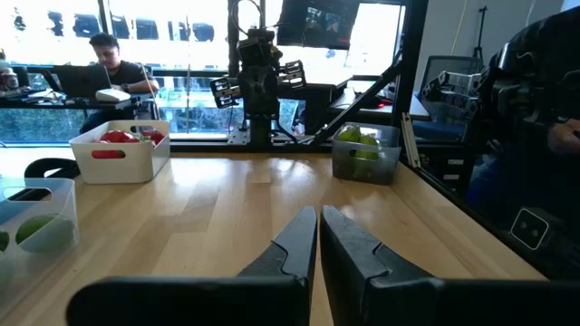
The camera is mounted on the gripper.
> Need depth of the dark grey basket near 367,153 from the camera. Measure in m.
0.59
> Need depth of the white basket near 120,149 from the camera. Measure in m.
0.54
> Need depth of the surface at 105,77 from the camera. Measure in m.
2.21
